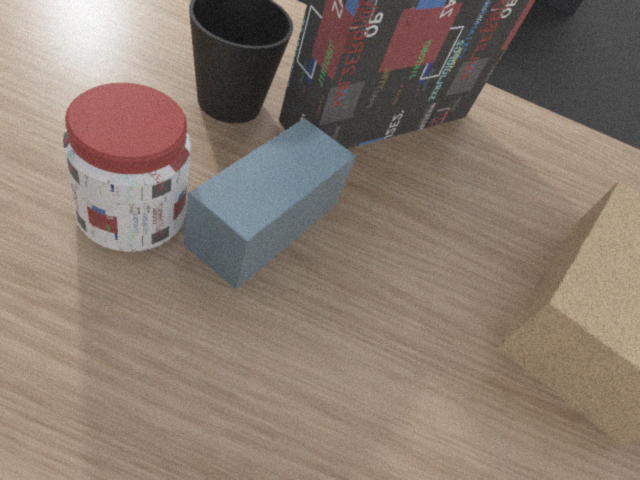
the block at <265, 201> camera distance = 14.4 inches
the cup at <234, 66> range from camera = 17.0 inches
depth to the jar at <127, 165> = 12.4 inches
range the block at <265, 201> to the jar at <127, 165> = 3.7 inches
